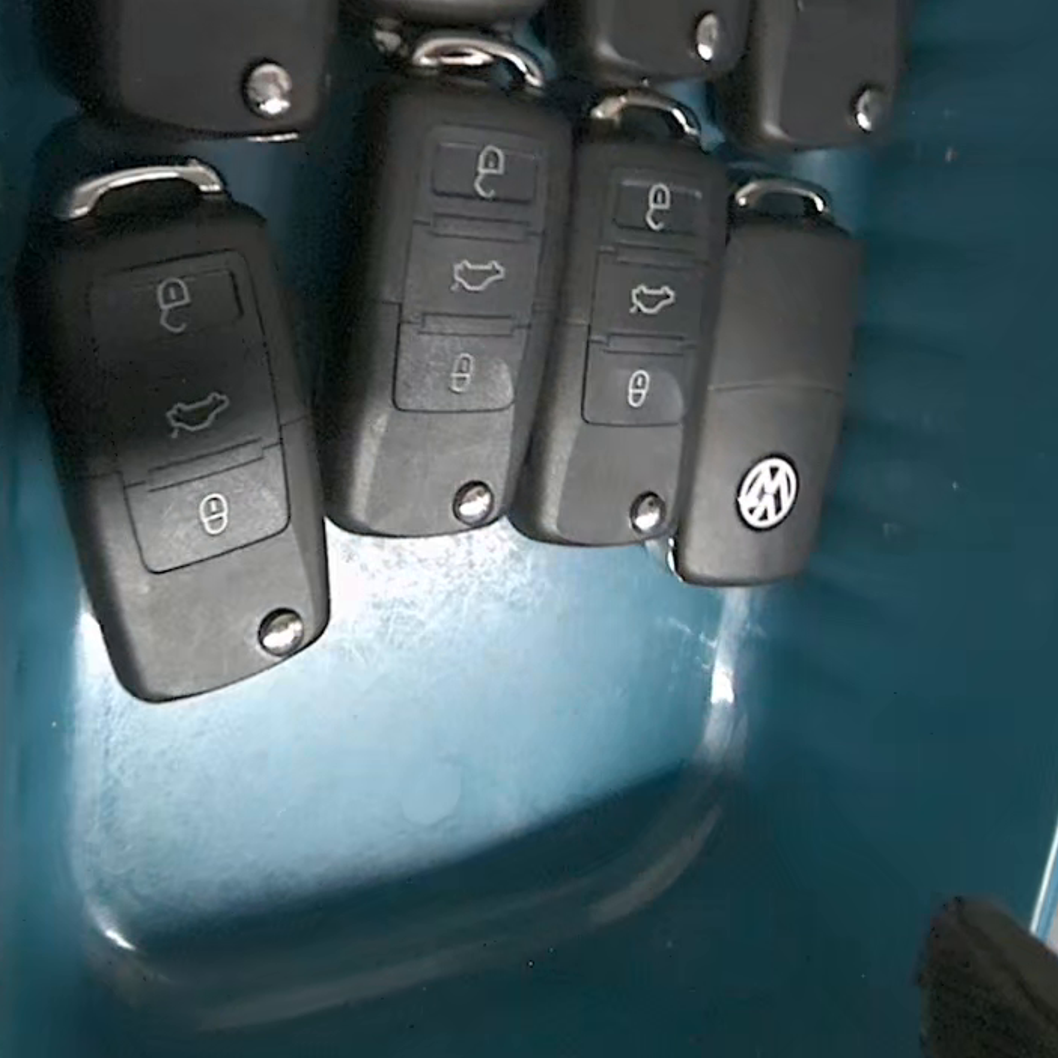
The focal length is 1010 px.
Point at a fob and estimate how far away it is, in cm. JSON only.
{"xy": [160, 297], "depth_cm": 12.8}
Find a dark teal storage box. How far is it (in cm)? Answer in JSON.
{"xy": [422, 1004], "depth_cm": 18.5}
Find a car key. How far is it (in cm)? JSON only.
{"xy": [652, 184], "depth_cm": 15.6}
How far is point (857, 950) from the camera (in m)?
0.190
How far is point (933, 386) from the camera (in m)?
0.179
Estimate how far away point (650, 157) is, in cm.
15.5
